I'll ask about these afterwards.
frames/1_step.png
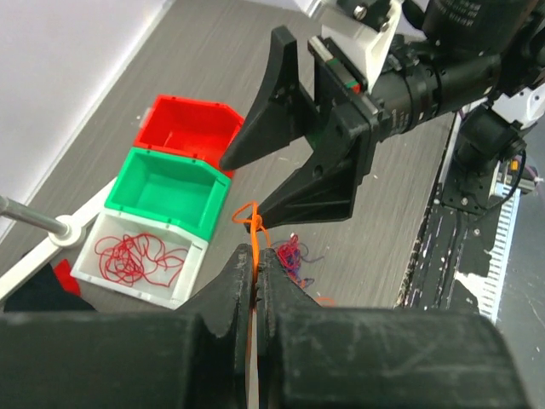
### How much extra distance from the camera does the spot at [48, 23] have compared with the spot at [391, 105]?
0.413 m.

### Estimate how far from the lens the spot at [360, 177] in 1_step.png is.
0.248 m.

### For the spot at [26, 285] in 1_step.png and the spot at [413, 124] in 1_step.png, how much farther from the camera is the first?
0.362 m.

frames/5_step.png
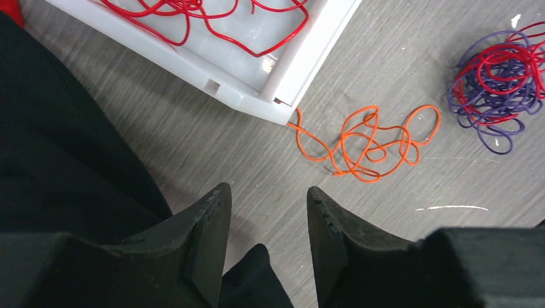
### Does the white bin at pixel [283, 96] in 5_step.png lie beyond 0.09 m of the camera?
Yes.

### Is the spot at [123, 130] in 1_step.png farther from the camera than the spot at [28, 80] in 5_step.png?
Yes.

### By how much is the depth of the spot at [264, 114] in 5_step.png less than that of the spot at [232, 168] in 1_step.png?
0.135 m.

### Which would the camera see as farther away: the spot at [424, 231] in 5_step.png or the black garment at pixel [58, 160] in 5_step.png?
The spot at [424, 231] in 5_step.png.

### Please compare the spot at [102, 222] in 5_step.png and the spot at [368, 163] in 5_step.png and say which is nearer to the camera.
The spot at [102, 222] in 5_step.png.

